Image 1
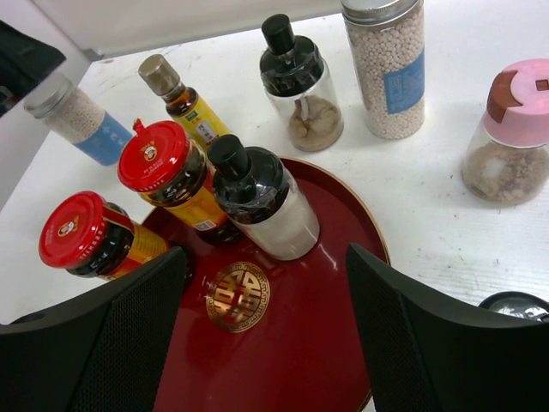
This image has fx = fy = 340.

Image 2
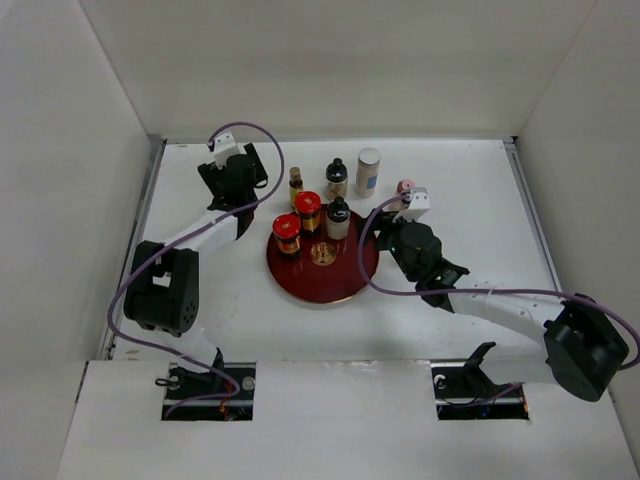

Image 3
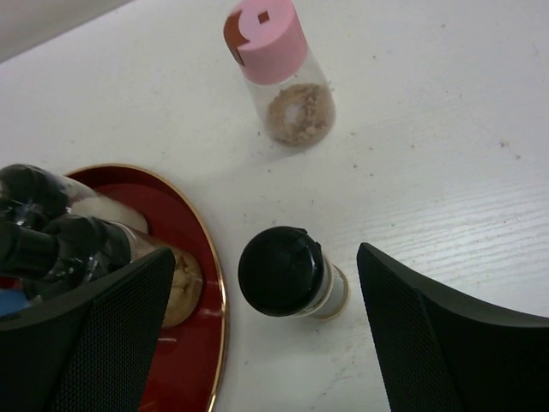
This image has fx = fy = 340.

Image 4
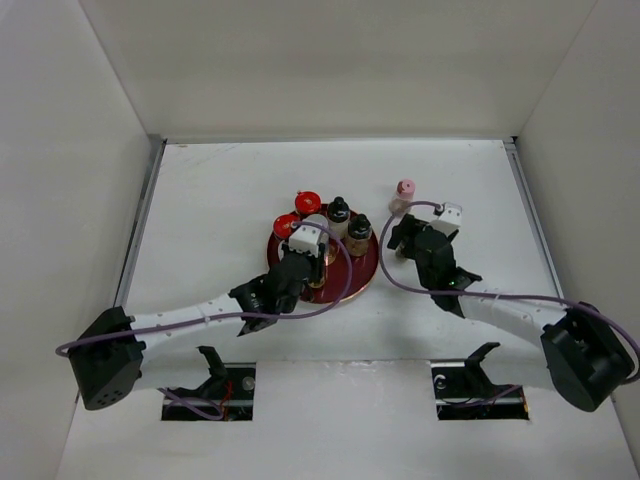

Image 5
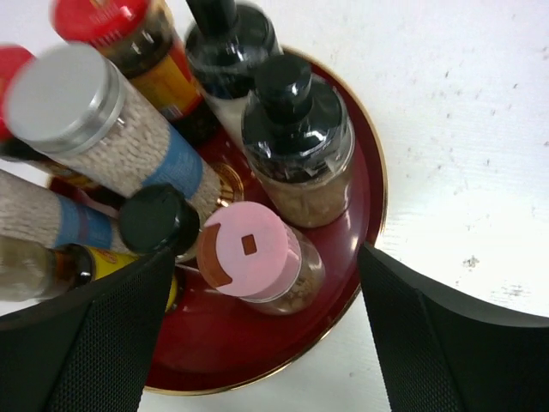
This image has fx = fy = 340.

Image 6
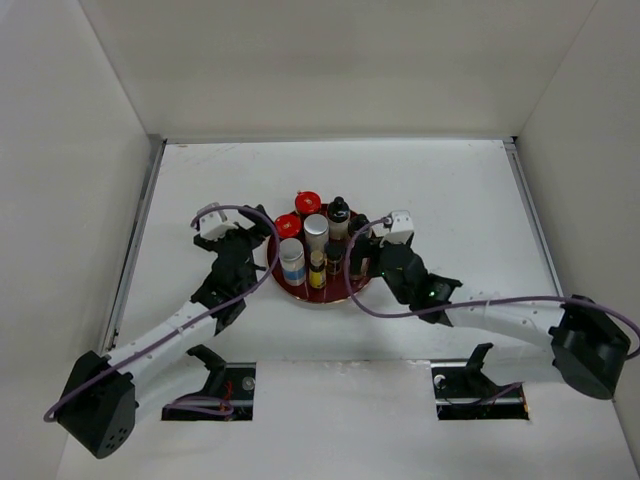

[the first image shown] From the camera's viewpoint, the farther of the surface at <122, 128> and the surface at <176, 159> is the surface at <122, 128>.
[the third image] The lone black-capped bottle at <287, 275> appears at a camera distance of 14.7 cm.
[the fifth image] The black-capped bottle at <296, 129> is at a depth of 16.5 cm.
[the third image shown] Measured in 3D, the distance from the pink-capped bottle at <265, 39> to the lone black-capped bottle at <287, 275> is 13.9 cm.
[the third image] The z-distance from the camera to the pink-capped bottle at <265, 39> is 19.8 cm.
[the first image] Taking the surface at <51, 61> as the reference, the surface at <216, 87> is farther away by 19.0 cm.
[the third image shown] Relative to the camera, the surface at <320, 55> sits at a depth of 31.6 cm.
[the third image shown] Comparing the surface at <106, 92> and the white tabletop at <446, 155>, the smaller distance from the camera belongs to the white tabletop at <446, 155>.
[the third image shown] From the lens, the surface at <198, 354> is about 25.5 cm away.
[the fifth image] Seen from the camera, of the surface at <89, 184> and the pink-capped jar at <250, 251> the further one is the surface at <89, 184>.
